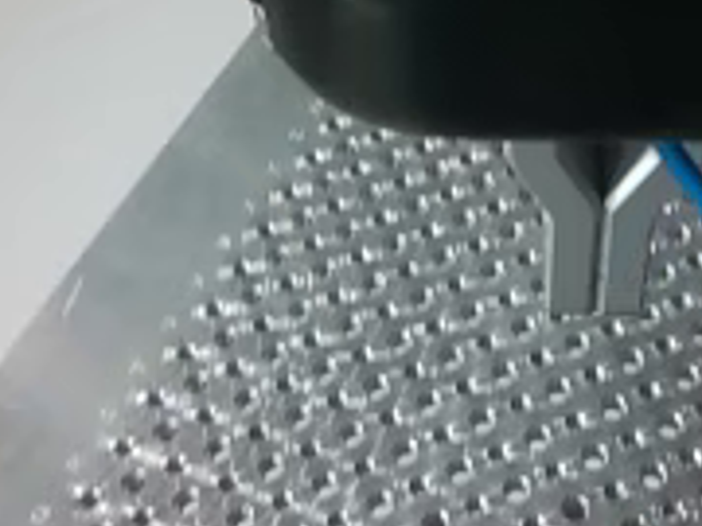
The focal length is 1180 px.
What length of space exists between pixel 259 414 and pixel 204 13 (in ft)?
0.770

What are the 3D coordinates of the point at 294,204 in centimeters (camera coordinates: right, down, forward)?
(-2.2, -2.3, 47.1)

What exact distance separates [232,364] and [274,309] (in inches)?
1.02

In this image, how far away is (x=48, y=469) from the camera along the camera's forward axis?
1.364ft

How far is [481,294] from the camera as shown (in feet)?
1.413

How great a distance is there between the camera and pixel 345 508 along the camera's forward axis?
389 millimetres

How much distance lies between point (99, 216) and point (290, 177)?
0.261ft

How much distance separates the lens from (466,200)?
0.459 metres

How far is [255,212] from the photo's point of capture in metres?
0.472

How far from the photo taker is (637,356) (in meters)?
0.407

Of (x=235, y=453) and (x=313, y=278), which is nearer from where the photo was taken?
(x=235, y=453)

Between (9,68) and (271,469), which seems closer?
(271,469)

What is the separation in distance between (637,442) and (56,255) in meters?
0.240

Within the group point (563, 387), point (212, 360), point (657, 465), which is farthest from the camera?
point (212, 360)

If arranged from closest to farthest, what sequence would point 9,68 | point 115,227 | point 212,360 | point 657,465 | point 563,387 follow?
point 657,465 < point 563,387 < point 212,360 < point 115,227 < point 9,68

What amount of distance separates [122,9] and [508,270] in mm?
252

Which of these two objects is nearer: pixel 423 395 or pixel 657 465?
pixel 657 465

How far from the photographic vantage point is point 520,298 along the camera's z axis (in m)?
0.429

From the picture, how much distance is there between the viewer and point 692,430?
0.385 metres

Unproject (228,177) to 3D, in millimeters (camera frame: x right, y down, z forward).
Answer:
(-49, -35, 485)

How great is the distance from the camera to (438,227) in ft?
1.489

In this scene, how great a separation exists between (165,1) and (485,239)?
0.739ft

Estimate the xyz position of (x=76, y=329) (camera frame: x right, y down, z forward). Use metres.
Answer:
(-0.099, 0.024, 0.450)
